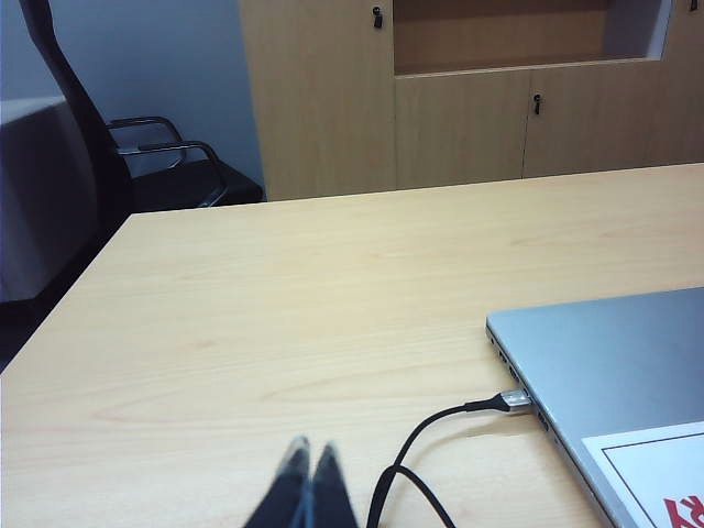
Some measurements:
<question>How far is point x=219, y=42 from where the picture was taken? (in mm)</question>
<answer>About 2130 mm</answer>
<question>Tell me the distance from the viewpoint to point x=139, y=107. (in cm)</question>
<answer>About 220.0 cm</answer>
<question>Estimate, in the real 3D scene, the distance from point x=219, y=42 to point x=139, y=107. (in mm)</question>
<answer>About 455 mm</answer>
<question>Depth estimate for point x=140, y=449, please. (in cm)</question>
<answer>About 31.1 cm</answer>
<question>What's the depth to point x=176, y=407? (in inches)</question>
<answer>About 13.5 in</answer>
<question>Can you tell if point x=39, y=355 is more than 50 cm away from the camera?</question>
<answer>No</answer>
